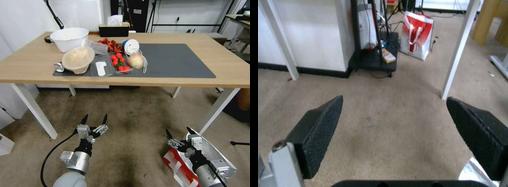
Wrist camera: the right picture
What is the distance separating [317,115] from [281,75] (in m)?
1.340

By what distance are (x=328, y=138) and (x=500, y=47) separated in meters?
2.146

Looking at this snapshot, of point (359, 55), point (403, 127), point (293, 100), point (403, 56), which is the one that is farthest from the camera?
point (403, 56)

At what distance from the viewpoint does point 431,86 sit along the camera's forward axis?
104.3 centimetres

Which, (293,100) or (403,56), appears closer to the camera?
(293,100)

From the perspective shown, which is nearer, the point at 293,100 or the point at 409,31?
the point at 293,100

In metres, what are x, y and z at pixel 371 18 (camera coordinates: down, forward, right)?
(-0.484, 1.073, -0.099)

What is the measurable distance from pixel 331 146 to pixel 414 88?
0.674 meters

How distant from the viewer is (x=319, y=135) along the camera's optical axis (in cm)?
7.7

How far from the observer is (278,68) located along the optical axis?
3.743 feet

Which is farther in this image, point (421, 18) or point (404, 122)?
point (421, 18)

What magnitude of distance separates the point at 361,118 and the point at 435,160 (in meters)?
0.465

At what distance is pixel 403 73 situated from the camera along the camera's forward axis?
3.770 ft

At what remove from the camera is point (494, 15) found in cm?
143.7

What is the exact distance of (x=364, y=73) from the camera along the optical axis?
1133 millimetres

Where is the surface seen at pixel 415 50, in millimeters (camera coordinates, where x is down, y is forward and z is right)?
(-334, 1294, 332)

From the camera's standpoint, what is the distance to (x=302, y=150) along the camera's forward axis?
0.211ft

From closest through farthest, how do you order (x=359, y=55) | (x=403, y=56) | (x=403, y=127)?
(x=403, y=127), (x=359, y=55), (x=403, y=56)

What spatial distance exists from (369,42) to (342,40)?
0.842 feet

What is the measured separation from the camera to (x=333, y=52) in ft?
3.240

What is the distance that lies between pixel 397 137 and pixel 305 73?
0.929 metres

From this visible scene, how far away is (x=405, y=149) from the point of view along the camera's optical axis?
67.9cm

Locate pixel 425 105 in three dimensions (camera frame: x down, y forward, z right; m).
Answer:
(0.060, 0.901, 0.301)
